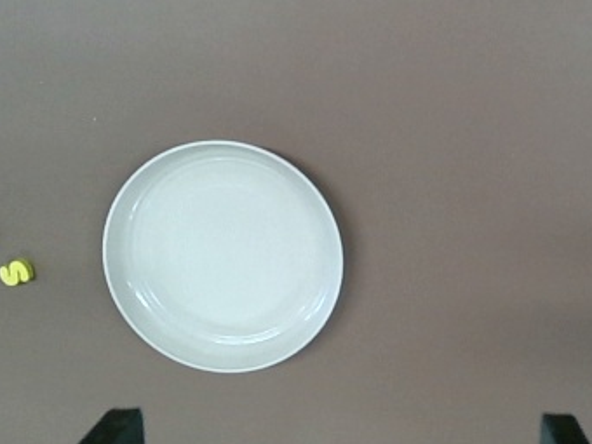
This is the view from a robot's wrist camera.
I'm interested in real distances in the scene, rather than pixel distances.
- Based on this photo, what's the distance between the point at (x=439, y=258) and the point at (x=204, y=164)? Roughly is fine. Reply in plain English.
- My estimate is 21 cm.
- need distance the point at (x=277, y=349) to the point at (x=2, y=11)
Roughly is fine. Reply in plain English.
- About 36 cm apart.
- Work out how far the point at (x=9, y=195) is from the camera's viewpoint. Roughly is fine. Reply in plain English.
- Roughly 61 cm.
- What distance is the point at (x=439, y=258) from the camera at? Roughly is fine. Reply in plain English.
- 57 cm.
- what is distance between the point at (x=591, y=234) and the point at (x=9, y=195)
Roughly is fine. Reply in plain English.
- About 50 cm.
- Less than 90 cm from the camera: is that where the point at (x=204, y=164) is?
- yes
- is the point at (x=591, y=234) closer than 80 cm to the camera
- yes
